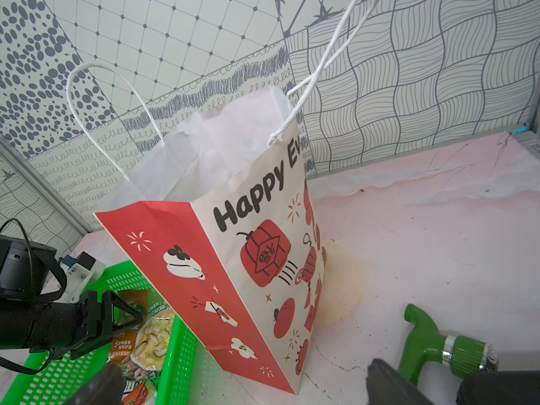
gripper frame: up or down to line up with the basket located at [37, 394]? down
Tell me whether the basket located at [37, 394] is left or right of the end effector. left
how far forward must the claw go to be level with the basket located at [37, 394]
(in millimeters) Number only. 158
